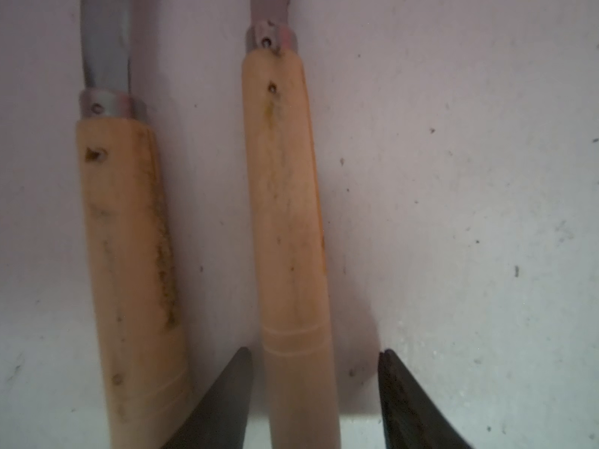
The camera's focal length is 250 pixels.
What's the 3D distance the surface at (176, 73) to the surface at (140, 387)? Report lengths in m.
0.097
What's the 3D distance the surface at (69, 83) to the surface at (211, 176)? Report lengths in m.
0.058
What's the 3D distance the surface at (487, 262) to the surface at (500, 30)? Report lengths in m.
0.081
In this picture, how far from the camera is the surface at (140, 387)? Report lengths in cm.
7.8
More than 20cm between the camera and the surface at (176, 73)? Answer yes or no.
no
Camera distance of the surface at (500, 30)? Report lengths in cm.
8.7
